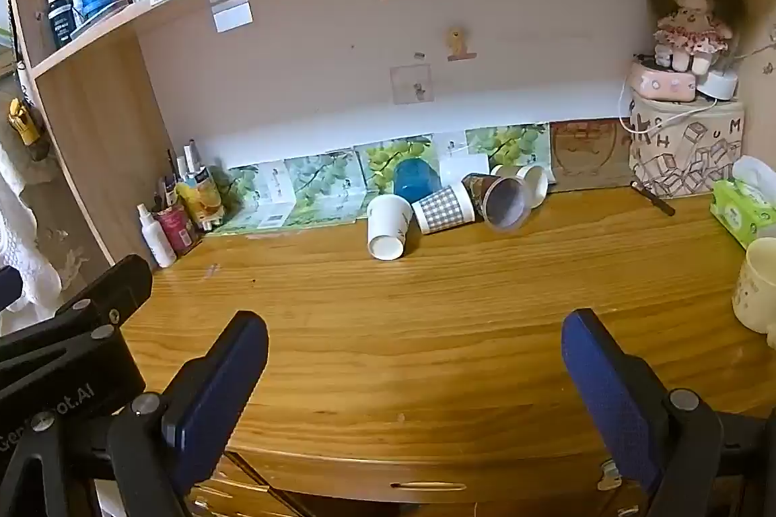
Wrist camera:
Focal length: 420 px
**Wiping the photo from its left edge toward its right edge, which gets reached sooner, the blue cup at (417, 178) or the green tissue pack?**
The blue cup

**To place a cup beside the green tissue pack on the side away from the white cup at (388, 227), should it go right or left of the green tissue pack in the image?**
Right

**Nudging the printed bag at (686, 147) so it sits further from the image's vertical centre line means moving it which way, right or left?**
Right

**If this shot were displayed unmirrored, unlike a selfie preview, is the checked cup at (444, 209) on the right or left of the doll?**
Left

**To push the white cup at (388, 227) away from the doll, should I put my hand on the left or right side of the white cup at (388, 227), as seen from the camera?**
Right

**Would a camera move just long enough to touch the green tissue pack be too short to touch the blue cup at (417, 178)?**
Yes

